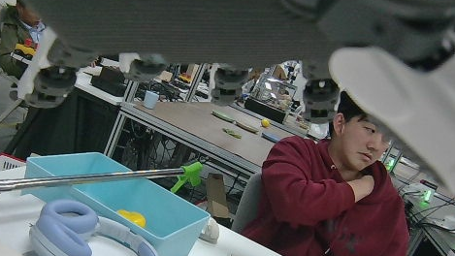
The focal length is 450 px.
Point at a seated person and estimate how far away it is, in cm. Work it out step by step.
Location: (333, 201)
Edges: (271, 148), (408, 241)
Size in pixels = sqrt((408 - 271)^2 + (241 - 148)^2) = 166 px
True size: about 42.4 cm
Distance from the camera = focal length * true size / size in pixels = 450 * 42.4 / 166 = 114.9 cm
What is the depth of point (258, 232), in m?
1.223
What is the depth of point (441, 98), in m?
0.073
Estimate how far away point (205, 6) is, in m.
0.079
